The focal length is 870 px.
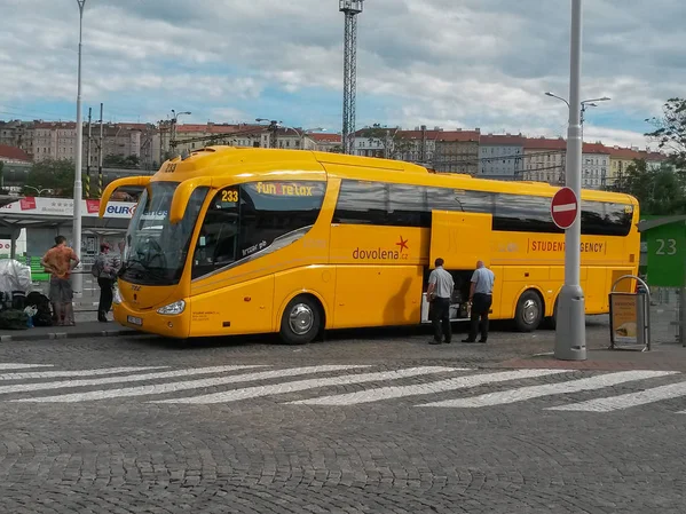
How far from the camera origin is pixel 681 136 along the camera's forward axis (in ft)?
183

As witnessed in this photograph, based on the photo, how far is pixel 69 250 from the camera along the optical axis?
1736 centimetres

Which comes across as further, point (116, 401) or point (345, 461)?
point (116, 401)

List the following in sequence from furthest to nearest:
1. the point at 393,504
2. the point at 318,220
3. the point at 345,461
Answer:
the point at 318,220 > the point at 345,461 > the point at 393,504

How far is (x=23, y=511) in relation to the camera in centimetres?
566

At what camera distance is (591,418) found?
9.53 meters

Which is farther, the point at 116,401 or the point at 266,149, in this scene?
the point at 266,149

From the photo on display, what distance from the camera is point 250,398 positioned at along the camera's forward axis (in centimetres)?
1037

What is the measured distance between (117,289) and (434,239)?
6483mm

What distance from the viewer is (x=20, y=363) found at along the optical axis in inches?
525

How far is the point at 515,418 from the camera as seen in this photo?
945 cm

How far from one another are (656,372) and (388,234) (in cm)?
620

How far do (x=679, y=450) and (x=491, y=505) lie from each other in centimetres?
285

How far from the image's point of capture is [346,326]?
56.2ft

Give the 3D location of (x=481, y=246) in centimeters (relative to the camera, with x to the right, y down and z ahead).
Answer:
(303, -23, 1913)

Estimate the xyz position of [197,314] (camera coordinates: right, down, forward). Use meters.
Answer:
(-2.48, 0.98, 14.88)

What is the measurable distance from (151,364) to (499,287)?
29.5 ft

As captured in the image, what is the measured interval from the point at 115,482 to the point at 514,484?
9.84ft

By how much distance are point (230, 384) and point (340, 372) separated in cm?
187

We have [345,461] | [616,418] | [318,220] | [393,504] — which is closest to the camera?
[393,504]

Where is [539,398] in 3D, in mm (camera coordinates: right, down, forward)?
(2421, 1746, 10744)

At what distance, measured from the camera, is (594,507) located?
6040mm

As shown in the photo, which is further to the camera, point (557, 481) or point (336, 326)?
point (336, 326)
